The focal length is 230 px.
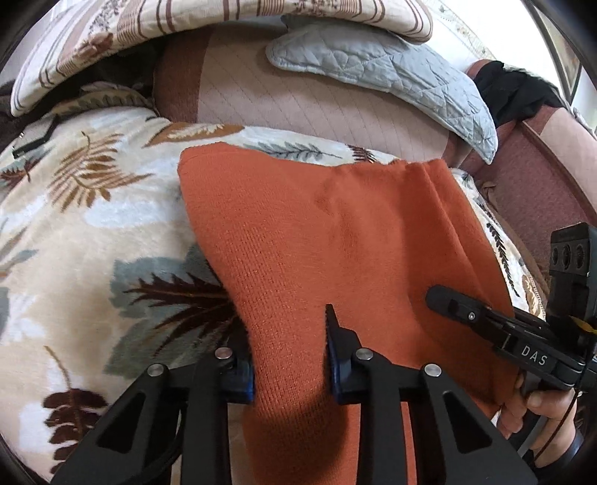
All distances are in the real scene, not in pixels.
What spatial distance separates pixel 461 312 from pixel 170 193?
10.52 inches

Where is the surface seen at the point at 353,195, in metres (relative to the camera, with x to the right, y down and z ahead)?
(0.047, -0.043, 0.172)

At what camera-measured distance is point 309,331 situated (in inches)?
3.67

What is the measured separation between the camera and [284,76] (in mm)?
319

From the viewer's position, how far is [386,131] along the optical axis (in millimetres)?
437

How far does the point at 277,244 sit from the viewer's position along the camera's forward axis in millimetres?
115

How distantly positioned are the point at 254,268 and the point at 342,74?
368 mm

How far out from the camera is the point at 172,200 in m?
0.198

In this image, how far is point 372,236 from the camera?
15.5 cm

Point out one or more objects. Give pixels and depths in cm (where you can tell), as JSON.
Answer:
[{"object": "orange knit garment", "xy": [336, 231], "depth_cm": 14.7}, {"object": "black garment", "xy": [515, 90]}, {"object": "striped floral pillow", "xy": [187, 37]}, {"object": "pink quilted sheet", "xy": [299, 108], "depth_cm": 37.0}, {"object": "grey quilted pillow", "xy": [373, 71], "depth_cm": 28.1}, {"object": "leaf-patterned fleece blanket", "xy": [75, 231]}]

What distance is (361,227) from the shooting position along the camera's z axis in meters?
0.155

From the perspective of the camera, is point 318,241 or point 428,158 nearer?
point 318,241

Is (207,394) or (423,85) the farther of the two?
(423,85)

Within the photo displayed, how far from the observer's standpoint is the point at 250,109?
351 mm

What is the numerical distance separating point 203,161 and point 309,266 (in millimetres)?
106

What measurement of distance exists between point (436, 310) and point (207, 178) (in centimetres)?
17.9

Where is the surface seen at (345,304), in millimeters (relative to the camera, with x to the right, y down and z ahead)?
(29, 31, 126)
